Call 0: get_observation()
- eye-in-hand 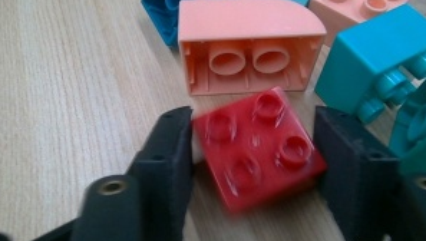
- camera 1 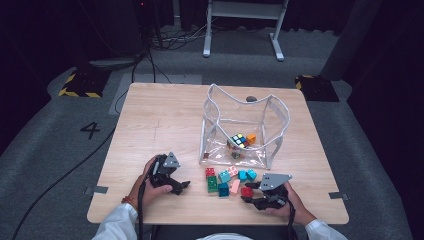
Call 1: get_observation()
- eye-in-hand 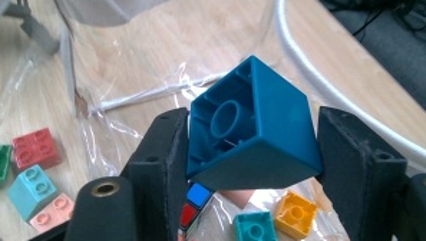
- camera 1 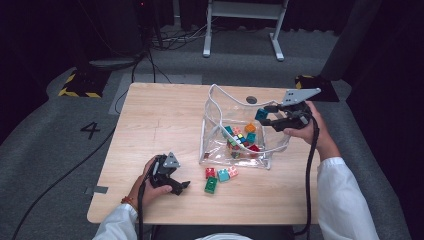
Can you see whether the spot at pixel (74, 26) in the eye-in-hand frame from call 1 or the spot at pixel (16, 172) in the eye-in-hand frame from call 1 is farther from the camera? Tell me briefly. That would be the spot at pixel (16, 172) in the eye-in-hand frame from call 1.
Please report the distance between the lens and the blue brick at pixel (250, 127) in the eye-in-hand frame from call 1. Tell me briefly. 87 mm or so.
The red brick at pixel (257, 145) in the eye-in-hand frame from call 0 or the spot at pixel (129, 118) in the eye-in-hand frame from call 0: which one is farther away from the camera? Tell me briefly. The spot at pixel (129, 118) in the eye-in-hand frame from call 0 is further away.
